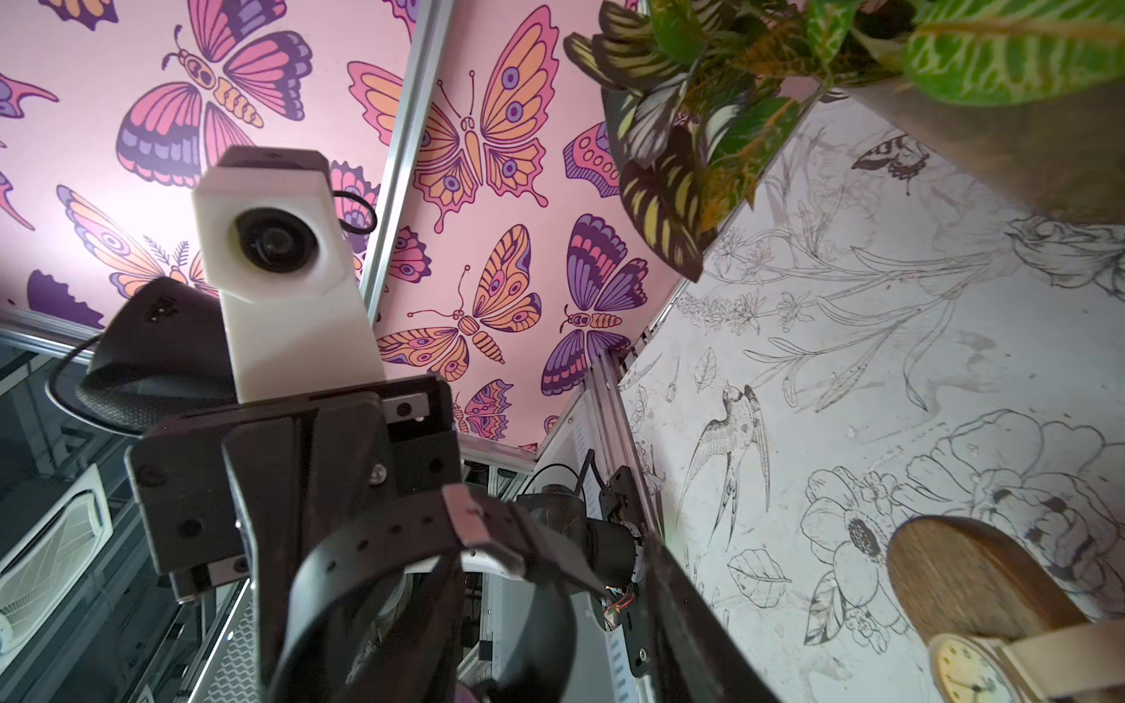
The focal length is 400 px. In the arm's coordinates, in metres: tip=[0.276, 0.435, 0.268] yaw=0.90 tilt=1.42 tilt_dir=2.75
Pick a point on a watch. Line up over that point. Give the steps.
Watch: pixel (990, 675)
Spot straight below the gripper: (951, 647)
Error right in the image ≈ 0.007 m
Error up in the image ≈ -0.009 m
Image right, in the arm's axes = (cos(yaw), sin(yaw)) = (cos(0.90), sin(0.90)) = (0.622, 0.783)
Image up, in the arm's axes = (-sin(yaw), cos(yaw)) = (-0.783, 0.622)
Move = error right × image right + error up × image up = 0.007 × (0.622, 0.783) + (-0.009) × (-0.783, 0.622) = (0.011, 0.000) m
Target = tip + move = (0.276, 0.435) + (0.011, 0.000) = (0.287, 0.435) m
Distance to move = √(0.011² + 0.000²) = 0.011 m
Lined up already (within 0.02 m)? 0.011 < 0.02, so yes
